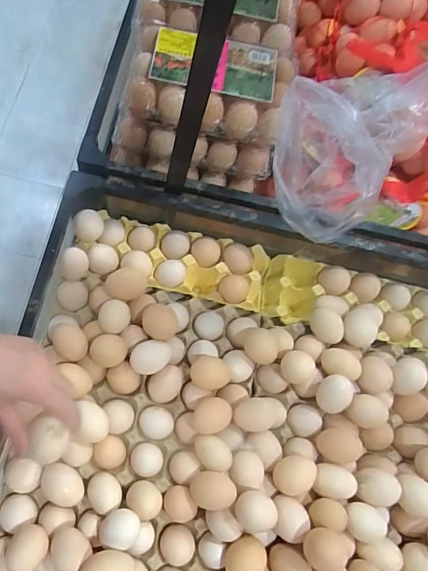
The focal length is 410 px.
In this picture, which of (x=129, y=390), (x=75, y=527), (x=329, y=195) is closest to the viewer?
(x=75, y=527)

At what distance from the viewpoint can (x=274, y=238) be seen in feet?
2.190

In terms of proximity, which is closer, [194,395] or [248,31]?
[194,395]

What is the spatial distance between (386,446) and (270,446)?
6.38 inches

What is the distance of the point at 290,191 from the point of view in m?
0.567

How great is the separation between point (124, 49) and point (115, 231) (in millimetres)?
257

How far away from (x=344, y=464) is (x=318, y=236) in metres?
0.296

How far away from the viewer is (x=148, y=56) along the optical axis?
55.6cm

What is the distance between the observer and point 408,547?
0.519 meters

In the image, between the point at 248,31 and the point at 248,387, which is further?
the point at 248,31

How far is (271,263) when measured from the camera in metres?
0.662

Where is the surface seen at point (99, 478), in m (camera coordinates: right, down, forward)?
(-0.142, 0.240, 0.469)

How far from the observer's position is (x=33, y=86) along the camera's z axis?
1549 mm

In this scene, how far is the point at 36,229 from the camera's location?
1391 mm

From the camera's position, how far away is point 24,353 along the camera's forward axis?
36.6cm

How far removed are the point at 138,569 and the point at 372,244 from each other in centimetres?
51.6

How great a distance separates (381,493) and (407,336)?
0.232m

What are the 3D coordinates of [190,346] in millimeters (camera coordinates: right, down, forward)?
(-35, 88, 567)

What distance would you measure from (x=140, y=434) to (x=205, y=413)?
90 millimetres

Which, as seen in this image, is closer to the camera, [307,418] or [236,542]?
[236,542]

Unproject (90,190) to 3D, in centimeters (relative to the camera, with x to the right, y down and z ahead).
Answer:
(-17.2, -12.8, 55.3)

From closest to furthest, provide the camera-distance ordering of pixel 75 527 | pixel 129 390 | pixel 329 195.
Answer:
pixel 75 527 → pixel 129 390 → pixel 329 195

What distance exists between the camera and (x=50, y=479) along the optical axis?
0.445 metres
